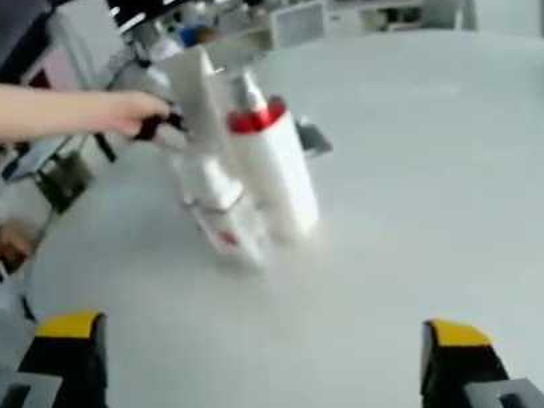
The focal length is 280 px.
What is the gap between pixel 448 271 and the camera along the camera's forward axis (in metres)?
0.185

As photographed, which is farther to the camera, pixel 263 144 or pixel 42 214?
pixel 42 214

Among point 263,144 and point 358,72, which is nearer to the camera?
point 263,144

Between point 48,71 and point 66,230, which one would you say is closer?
point 66,230

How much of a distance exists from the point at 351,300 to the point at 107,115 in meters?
0.362

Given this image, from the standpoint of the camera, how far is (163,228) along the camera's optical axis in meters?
0.345

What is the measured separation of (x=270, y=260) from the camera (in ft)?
0.831

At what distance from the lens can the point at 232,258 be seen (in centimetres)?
24.7

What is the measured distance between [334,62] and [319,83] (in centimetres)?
16.5

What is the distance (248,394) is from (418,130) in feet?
1.152

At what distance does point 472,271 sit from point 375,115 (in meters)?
0.284

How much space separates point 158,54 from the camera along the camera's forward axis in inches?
11.70

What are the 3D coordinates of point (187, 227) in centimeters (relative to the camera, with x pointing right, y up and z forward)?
(-10.1, -2.9, 32.9)

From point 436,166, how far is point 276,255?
0.649 ft

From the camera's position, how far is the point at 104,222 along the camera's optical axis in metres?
0.414

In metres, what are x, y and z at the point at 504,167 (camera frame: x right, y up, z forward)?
(0.256, 0.036, 0.231)

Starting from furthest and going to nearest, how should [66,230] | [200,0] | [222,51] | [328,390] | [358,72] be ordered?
[200,0], [222,51], [358,72], [66,230], [328,390]

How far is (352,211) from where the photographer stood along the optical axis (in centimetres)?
26.6

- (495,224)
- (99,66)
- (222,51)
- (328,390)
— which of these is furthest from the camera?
(99,66)

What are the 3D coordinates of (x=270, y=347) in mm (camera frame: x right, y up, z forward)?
(-1, -106, 191)

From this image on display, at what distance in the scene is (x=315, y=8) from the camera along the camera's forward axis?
1.495m

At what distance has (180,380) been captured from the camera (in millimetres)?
184

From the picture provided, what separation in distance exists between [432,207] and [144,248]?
0.327 m
